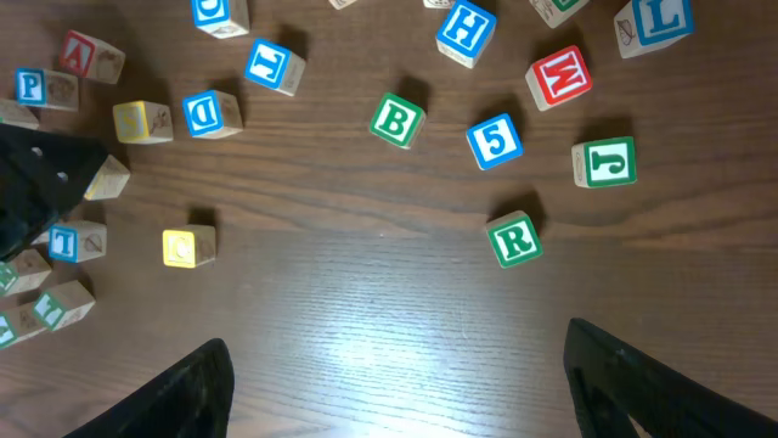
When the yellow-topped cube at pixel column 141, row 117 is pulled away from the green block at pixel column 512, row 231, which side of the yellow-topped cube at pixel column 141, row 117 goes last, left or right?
right
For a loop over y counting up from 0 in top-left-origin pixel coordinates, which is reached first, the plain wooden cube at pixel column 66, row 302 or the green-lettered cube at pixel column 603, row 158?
the green-lettered cube
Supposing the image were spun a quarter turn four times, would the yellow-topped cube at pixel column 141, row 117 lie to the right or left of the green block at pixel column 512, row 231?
left
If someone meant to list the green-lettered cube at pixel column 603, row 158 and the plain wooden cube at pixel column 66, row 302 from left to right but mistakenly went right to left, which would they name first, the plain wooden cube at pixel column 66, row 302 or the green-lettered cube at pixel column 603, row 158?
the green-lettered cube
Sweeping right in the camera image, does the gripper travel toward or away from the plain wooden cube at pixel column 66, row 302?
away from
